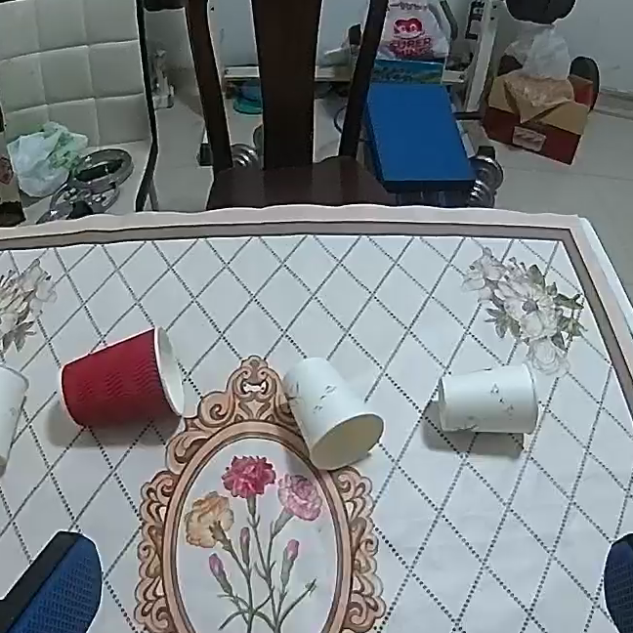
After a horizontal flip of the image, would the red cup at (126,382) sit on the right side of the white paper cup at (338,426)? yes
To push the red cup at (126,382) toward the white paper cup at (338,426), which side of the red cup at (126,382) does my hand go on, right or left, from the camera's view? left
